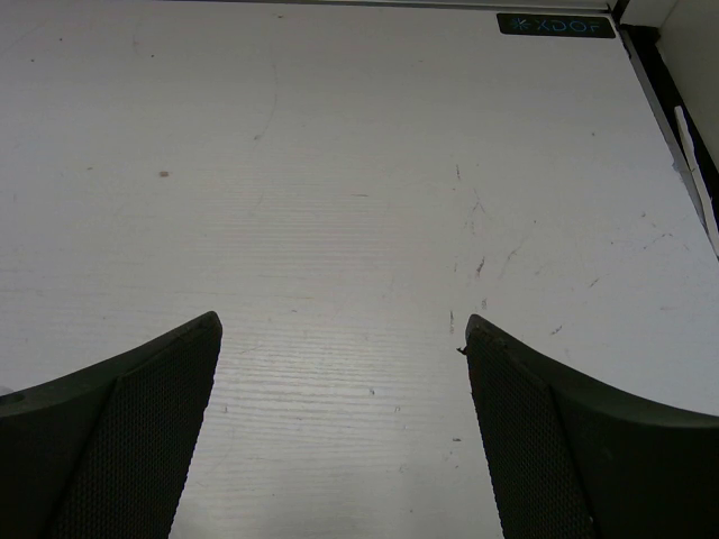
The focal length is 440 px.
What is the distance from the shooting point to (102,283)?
0.910 feet

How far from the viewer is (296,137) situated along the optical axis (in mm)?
342

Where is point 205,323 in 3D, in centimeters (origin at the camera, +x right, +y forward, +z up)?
(-4.8, 13.7, -1.5)

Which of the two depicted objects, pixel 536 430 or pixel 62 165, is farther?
pixel 62 165

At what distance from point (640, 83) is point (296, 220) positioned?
34.3cm

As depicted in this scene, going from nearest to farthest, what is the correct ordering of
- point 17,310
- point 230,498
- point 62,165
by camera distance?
point 230,498
point 17,310
point 62,165

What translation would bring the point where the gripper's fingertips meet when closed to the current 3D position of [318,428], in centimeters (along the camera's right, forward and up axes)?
(-1.6, 9.0, -6.6)

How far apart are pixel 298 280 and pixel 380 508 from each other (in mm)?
139

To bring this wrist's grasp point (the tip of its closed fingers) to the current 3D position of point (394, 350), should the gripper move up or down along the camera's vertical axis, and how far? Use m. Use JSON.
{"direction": "down", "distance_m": 0.028}

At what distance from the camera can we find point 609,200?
0.32 m

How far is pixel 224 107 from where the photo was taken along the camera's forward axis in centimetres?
35.6

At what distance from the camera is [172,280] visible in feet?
0.92

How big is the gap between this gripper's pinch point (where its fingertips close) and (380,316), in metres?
0.12

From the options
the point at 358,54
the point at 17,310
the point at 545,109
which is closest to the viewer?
the point at 17,310

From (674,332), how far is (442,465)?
0.17 metres

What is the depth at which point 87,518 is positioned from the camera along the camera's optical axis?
0.08m

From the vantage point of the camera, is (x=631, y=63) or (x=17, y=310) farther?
(x=631, y=63)

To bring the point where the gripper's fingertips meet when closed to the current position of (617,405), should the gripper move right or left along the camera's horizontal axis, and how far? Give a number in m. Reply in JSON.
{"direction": "right", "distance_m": 0.050}

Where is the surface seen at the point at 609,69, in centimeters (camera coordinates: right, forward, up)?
(22.8, 39.7, 18.9)

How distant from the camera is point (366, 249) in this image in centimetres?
29.5

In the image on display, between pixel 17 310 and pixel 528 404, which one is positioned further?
pixel 17 310

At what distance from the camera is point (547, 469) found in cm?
8.2

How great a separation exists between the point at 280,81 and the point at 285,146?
76 mm

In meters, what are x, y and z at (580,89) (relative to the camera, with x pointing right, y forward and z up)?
(0.193, 0.382, 0.164)

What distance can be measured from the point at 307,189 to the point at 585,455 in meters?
0.28

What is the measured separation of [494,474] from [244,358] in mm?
175

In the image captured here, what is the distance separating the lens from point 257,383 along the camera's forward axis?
0.25m
